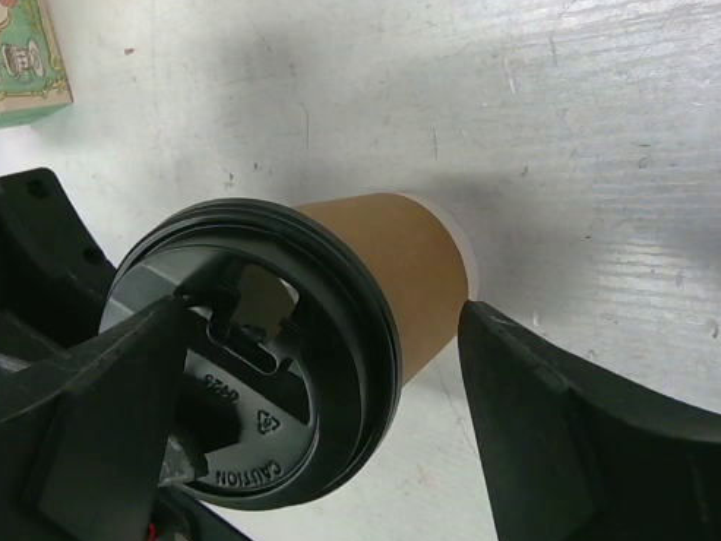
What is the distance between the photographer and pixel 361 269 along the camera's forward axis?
0.465ft

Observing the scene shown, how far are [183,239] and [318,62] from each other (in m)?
0.123

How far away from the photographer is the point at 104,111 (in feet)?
1.249

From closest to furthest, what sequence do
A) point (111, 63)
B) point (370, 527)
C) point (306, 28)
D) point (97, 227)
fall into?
point (306, 28) → point (370, 527) → point (111, 63) → point (97, 227)

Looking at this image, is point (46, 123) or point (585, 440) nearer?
point (585, 440)

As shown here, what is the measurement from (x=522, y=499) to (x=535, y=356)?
0.084ft

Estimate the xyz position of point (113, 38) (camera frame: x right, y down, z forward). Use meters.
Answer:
(-0.154, -0.145, 0.344)

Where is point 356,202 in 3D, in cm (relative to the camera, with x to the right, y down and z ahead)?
(-0.2, -2.3, 19.6)

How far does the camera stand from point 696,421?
0.076 meters

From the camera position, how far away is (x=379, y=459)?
29.2cm

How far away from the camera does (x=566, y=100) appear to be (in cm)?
17.5

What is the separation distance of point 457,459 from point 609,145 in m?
0.149

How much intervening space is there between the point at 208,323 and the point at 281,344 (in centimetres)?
2.0

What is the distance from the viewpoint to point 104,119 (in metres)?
0.384

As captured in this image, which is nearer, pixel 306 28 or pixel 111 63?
pixel 306 28

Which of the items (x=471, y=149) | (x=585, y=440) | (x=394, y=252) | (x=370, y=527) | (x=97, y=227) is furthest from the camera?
(x=97, y=227)

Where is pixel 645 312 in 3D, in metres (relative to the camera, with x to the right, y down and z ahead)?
(0.087, 0.013, 0.180)

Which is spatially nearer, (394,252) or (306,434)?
(306,434)

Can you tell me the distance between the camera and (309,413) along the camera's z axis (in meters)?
0.141

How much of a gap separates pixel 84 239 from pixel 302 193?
10.3 centimetres

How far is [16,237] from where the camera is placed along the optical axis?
7.37 inches

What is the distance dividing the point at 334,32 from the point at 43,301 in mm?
149

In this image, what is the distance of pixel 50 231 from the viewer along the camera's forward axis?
7.58 inches
